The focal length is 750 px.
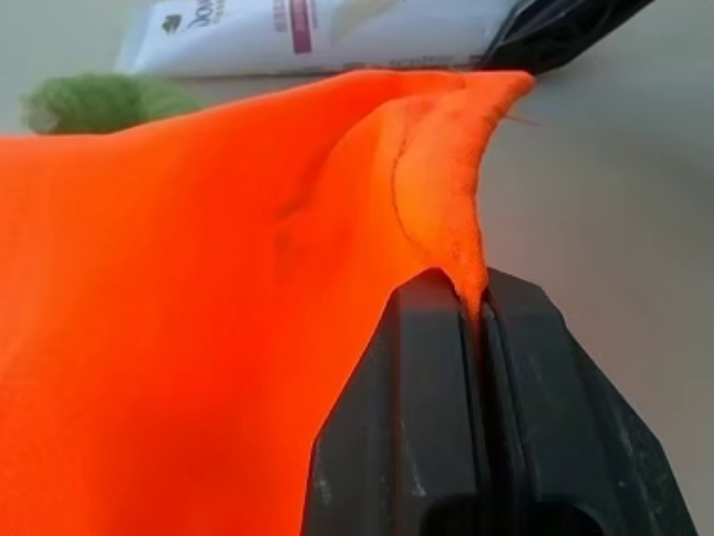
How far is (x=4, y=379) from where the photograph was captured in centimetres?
13.6

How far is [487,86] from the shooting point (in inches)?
5.87

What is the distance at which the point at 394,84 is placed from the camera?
0.535 feet

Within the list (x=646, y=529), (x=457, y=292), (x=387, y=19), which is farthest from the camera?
(x=387, y=19)

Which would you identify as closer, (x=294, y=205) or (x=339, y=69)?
(x=294, y=205)

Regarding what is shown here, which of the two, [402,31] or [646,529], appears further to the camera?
[402,31]

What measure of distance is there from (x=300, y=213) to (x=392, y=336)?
7.8 centimetres

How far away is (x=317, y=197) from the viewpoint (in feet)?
0.50

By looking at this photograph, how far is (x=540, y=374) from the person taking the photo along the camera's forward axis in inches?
2.75

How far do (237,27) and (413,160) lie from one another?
0.571 feet

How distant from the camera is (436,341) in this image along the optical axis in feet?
0.24

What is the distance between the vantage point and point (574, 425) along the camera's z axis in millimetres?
66

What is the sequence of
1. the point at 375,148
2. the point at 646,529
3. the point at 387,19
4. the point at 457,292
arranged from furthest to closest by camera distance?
the point at 387,19, the point at 375,148, the point at 457,292, the point at 646,529

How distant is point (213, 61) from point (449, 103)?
0.16 metres

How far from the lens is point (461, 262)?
0.09 meters

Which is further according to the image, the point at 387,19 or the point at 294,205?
the point at 387,19

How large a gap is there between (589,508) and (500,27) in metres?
0.23

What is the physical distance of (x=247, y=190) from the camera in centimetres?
15.3

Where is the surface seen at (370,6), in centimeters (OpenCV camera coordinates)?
(0.5, -9.5, 26.6)

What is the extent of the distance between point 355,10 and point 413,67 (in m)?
0.03

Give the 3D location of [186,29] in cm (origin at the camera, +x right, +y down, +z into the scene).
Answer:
(-6.3, -8.9, 27.6)

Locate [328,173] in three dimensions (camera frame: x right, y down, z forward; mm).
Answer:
(-6, -20, 154)

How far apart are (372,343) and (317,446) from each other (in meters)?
0.01
